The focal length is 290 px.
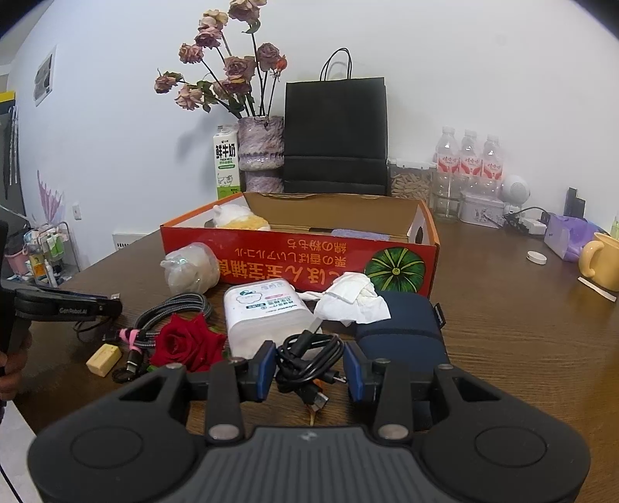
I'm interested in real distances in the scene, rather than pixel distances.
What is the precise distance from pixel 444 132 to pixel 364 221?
385 mm

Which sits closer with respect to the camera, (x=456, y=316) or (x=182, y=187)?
(x=456, y=316)

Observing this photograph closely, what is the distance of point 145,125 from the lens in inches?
34.84

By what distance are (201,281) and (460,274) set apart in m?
0.326

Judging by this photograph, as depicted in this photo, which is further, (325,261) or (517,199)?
(517,199)

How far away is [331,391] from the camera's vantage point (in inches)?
7.66

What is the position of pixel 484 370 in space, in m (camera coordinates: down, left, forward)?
(0.076, -0.145, 0.200)

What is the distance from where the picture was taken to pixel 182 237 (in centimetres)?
32.6

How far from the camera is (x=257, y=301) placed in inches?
8.82

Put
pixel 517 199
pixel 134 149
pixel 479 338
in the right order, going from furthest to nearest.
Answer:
pixel 134 149
pixel 517 199
pixel 479 338

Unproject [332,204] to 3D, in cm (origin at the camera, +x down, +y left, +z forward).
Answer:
(-12.9, -3.8, 48.8)

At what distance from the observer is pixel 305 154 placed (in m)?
0.670

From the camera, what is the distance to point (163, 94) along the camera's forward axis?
2.643 ft

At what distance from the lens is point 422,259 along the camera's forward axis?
0.842 feet

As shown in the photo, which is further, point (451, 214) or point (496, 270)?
point (451, 214)

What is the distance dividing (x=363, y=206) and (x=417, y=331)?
0.312 m

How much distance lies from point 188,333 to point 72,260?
191.7 cm

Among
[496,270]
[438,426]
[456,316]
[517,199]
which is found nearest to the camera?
[438,426]

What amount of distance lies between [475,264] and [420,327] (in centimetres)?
24.9

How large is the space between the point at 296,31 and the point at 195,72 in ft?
1.244

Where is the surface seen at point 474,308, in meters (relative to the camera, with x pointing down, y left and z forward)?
(0.033, -0.182, 0.281)

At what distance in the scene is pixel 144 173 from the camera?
980 mm

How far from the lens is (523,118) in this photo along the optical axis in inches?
20.62
